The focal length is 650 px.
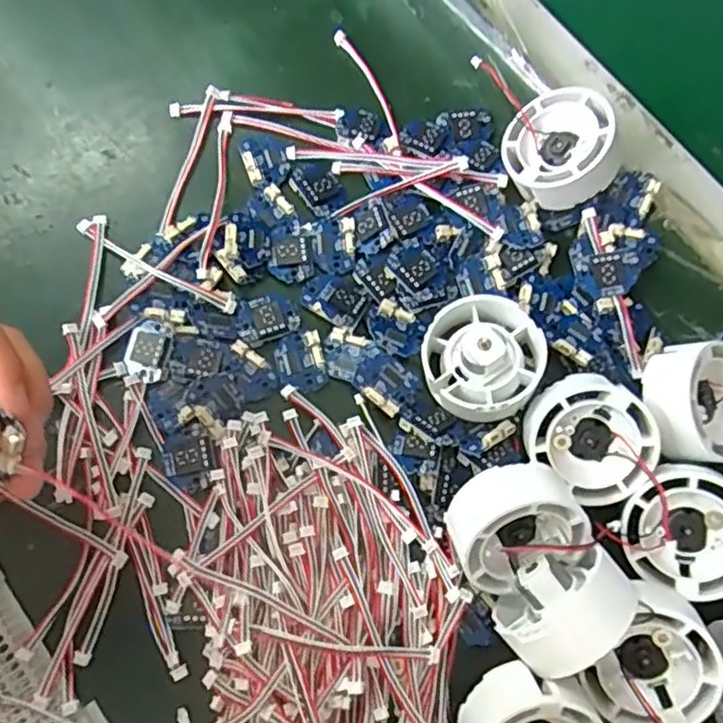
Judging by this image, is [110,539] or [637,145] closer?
[110,539]

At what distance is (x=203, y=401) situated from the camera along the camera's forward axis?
0.29 metres

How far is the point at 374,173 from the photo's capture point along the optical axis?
13.21 inches

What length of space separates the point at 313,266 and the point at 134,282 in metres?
0.09

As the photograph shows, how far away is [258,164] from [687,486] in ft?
0.82

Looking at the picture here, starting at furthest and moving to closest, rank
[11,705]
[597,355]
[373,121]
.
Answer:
[373,121], [597,355], [11,705]

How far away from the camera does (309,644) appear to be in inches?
10.20

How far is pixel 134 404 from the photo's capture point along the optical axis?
0.959 ft

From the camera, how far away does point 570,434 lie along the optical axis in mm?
285

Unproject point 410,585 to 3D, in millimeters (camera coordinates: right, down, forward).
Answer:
(21, 94, 274)

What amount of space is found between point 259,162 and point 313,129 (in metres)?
0.04

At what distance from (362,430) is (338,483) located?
0.03m

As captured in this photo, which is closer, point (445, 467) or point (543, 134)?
point (445, 467)

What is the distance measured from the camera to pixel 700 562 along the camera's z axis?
11.03 inches

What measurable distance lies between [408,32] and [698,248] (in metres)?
0.20

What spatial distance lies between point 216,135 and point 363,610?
241 millimetres

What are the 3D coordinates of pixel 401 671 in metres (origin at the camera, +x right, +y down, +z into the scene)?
(0.016, 0.126, 0.264)

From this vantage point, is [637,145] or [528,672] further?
[637,145]

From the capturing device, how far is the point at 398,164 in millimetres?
334

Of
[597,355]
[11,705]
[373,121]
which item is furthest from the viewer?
[373,121]

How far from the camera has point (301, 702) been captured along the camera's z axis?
10.20 inches

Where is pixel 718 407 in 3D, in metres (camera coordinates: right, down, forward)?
(0.167, 0.021, 0.304)

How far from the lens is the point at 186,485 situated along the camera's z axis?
0.29m
